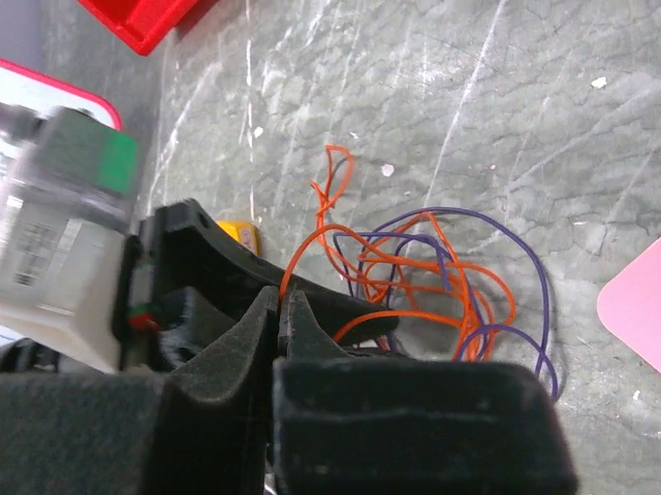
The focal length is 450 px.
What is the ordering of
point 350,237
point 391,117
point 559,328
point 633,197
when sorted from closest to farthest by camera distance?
point 633,197 < point 559,328 < point 391,117 < point 350,237

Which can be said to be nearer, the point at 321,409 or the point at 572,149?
the point at 321,409

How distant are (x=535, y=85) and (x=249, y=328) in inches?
6.05

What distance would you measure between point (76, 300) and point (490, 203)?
0.165 metres

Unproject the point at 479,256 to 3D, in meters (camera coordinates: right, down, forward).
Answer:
(0.067, 0.004, 0.206)

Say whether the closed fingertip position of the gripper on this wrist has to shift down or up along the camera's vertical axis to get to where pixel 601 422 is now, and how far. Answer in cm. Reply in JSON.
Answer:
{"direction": "down", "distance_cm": 5.0}

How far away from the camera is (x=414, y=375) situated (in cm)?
3.3

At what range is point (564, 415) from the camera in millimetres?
188

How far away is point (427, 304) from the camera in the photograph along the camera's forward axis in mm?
227

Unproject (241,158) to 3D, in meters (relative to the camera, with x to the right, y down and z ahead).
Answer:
(-0.065, -0.065, 0.322)

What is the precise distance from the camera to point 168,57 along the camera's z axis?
38.1 centimetres

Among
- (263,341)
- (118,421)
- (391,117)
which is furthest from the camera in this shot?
(391,117)

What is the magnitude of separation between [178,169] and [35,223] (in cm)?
29.4

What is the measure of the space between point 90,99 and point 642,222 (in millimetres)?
389

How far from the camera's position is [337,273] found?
26.6 cm

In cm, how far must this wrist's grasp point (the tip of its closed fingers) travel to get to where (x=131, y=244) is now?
6.5

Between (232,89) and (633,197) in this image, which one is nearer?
(633,197)

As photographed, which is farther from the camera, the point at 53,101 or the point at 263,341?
the point at 53,101

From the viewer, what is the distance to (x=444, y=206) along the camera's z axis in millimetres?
216

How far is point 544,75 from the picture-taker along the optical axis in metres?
0.181

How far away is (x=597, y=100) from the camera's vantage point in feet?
0.557

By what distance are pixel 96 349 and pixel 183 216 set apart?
2.41 inches

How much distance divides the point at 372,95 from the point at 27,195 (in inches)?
7.07

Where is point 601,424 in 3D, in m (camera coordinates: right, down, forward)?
(0.104, 0.068, 0.179)

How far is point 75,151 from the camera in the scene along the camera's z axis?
4.24 inches

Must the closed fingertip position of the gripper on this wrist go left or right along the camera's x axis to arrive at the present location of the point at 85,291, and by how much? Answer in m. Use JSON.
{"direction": "left", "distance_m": 0.052}

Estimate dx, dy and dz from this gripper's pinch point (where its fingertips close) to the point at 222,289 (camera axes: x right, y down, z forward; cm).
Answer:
(-3.0, 0.0, 3.7)
